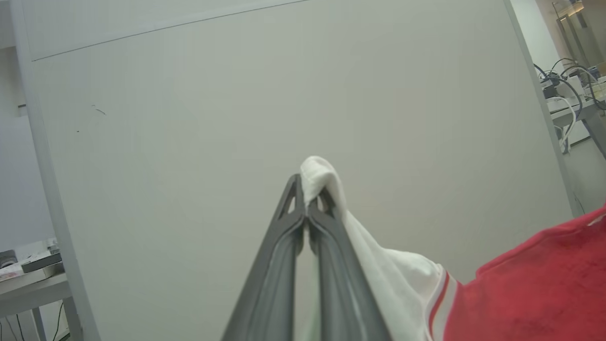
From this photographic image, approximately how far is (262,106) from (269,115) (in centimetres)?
2.1

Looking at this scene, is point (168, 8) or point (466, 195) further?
point (466, 195)

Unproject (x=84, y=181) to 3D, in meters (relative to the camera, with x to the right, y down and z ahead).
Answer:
(-0.424, 0.021, 0.451)

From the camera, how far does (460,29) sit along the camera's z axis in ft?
1.781

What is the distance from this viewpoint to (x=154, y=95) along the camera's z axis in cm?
44.5

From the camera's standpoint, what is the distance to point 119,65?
1.446ft

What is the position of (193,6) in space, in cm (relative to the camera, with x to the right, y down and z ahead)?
(-21.6, -32.2, 46.0)

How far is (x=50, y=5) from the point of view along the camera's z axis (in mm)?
450

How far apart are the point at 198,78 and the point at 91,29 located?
250 millimetres

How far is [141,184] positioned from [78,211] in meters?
0.133

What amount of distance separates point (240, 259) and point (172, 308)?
6.35 inches

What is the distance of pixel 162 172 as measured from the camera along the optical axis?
0.467m

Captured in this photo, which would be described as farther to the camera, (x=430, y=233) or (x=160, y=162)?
(x=430, y=233)

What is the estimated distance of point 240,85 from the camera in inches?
18.01

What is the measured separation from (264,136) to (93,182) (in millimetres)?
342

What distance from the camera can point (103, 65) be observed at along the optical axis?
0.440m

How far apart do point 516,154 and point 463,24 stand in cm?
32.4

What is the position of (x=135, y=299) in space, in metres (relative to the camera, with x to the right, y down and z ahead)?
(-0.325, 0.251, 0.461)

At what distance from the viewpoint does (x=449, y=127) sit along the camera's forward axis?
0.539 metres

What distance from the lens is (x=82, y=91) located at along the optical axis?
44.8 cm

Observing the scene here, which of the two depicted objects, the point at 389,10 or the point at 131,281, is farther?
the point at 389,10
